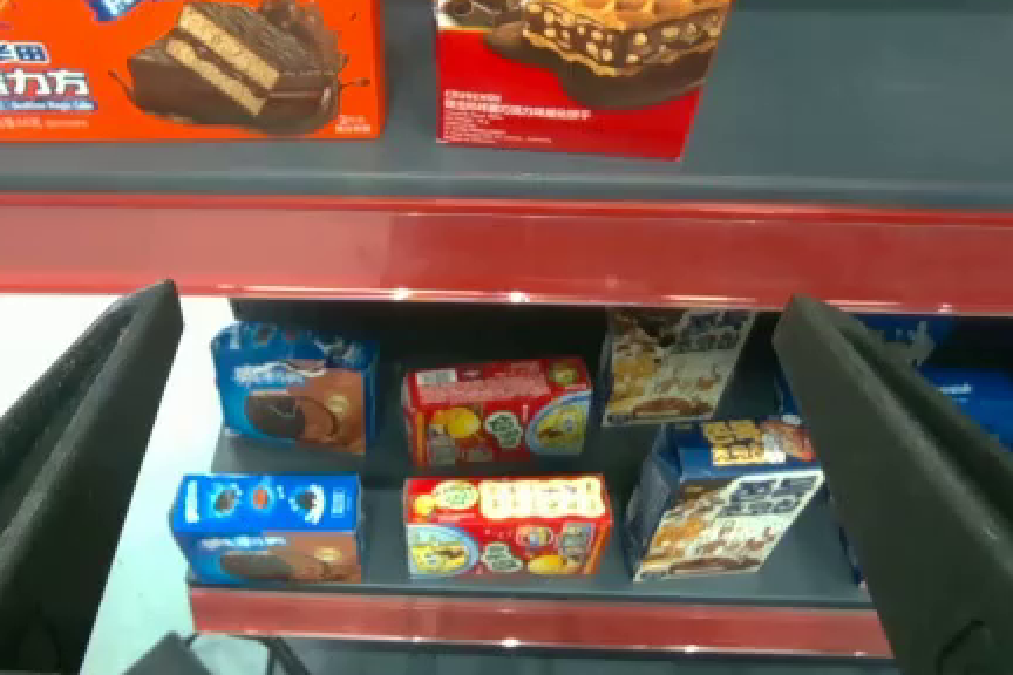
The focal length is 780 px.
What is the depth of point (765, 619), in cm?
56.0
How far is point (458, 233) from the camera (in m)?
0.27
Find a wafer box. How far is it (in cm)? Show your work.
Location: (582, 10)
Opposite edges: (439, 43), (718, 43)
Apparent size = 718 − 439 = 279 px
Actual size ≈ 8.6 cm
Depth = focal length × actual size / apparent size = 780 × 8.6 / 279 = 24.0 cm
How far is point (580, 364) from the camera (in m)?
0.56
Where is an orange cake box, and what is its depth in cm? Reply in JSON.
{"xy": [127, 33], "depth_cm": 25.1}
